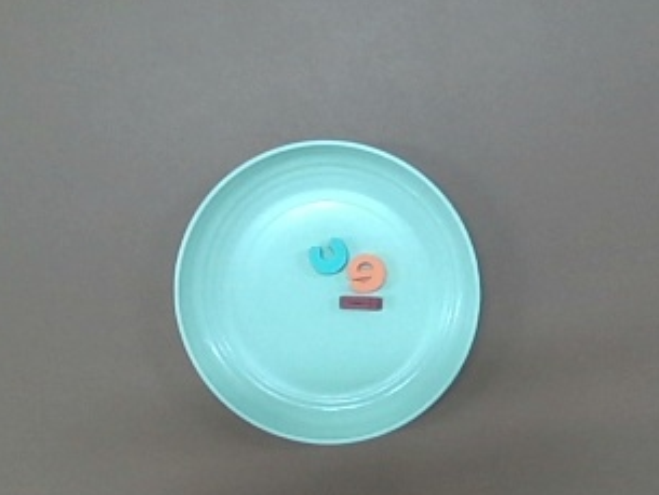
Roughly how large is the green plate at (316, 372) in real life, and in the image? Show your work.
True size ≈ 19.8 cm
Edges: (327, 141), (327, 444)
Apparent size = 444 - 141 = 303 px
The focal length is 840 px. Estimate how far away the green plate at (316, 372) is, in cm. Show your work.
Depth = focal length × true size / apparent size = 840 × 19.8 / 303 = 54.9 cm
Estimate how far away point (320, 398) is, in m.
0.564
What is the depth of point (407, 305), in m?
0.556
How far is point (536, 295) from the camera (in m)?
0.563
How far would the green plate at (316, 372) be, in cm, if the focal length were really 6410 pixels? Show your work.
Depth = focal length × true size / apparent size = 6410 × 19.8 / 303 = 418.9 cm
